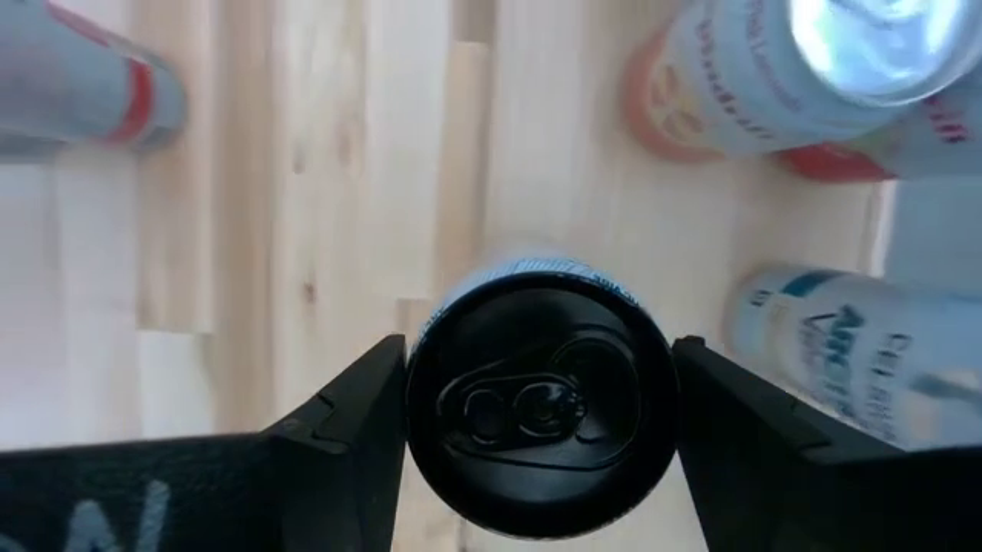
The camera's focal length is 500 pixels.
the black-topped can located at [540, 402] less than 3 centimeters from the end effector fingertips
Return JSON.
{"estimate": true}
